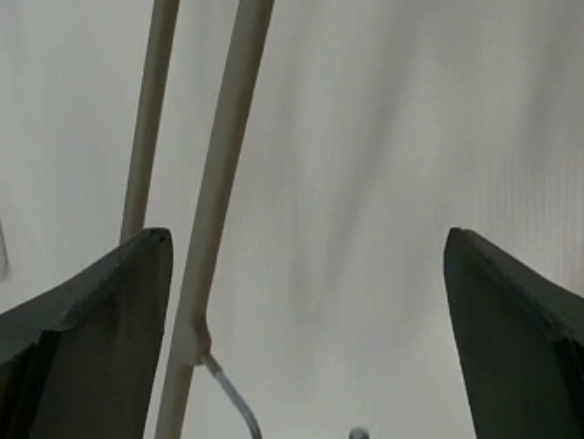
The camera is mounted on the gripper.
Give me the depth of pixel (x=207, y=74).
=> I'd estimate 0.399 m.
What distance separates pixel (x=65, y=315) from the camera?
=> Pixel (x=65, y=315) sits about 0.097 m away.
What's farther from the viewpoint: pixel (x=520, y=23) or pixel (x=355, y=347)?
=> Pixel (x=355, y=347) is more distant.
